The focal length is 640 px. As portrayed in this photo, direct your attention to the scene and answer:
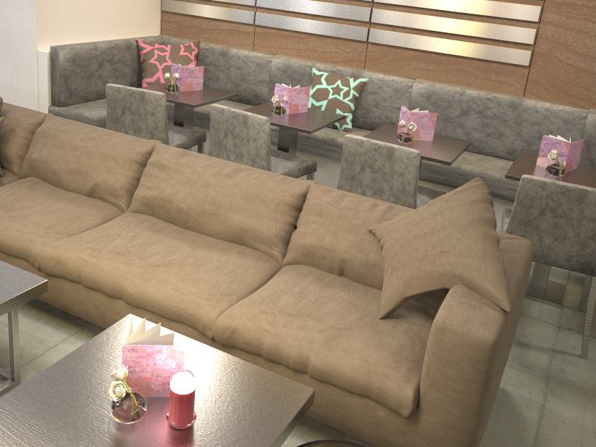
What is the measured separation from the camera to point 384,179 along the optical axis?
3.02 meters

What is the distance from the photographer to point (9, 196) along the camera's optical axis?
9.31 feet

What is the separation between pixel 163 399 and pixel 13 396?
38 cm

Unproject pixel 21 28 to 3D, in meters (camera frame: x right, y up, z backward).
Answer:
(-1.80, 1.27, -4.00)

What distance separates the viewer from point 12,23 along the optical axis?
4.02m

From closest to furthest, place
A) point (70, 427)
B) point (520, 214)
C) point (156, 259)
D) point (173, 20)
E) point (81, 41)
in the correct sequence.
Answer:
point (70, 427)
point (156, 259)
point (520, 214)
point (81, 41)
point (173, 20)

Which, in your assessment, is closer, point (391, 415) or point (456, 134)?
point (391, 415)

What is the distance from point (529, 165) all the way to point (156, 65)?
268cm

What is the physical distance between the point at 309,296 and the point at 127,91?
1849 millimetres

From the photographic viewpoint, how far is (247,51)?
15.1ft

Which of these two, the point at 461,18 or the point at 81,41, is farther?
the point at 81,41

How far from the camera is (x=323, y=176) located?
14.1 ft

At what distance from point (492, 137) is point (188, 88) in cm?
196

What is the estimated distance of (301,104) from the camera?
3.78 m

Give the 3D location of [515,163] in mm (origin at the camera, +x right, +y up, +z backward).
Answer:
(1103, 310, -3260)

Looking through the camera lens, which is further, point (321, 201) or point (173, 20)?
point (173, 20)

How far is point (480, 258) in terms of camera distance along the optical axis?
1984mm

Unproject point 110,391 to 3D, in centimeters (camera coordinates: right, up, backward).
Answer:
(-45, -40, -156)

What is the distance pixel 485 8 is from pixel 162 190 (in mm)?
2453

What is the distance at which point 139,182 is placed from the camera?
288 cm

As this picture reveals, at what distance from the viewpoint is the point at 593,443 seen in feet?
7.82

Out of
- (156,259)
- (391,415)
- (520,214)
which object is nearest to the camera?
(391,415)

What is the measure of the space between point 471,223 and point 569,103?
90.6 inches
